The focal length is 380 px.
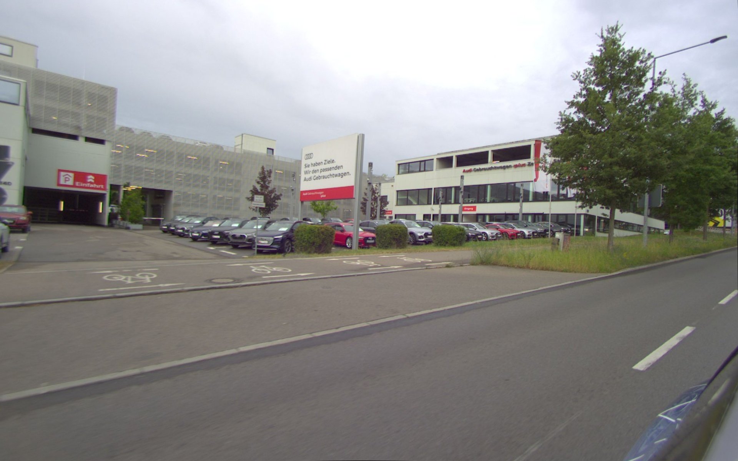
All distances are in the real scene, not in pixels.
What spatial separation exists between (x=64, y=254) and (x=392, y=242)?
13.3 m

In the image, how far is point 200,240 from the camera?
2573 centimetres

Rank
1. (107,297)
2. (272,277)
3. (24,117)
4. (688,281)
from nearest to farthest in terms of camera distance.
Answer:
1. (107,297)
2. (272,277)
3. (688,281)
4. (24,117)

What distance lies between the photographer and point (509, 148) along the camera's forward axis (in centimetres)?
5315

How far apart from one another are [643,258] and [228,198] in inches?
2147

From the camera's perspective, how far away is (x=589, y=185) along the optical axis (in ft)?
54.7

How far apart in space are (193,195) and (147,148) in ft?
27.5

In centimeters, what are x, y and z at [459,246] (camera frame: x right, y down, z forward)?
(510, 102, 2034)

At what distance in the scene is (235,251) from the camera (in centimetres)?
1945

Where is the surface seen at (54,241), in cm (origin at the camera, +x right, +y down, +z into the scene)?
(-1609, 78, 1982)

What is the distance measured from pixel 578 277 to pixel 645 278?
82.0 inches

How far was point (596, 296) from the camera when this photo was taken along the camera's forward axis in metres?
8.55

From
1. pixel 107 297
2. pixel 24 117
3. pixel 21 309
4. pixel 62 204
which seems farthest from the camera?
pixel 62 204

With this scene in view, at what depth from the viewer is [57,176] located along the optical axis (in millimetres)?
46162

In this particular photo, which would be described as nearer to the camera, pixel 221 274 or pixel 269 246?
pixel 221 274

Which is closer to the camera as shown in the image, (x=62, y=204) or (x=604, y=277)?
(x=604, y=277)

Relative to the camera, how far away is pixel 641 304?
7.72 metres

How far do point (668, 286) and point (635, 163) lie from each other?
837 centimetres

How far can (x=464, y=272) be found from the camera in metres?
11.3

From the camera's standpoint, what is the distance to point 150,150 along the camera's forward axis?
5234cm

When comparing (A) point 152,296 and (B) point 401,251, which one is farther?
(B) point 401,251

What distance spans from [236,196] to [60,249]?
44.7 metres

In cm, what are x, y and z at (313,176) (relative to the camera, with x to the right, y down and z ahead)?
(-325, -305, 2425)
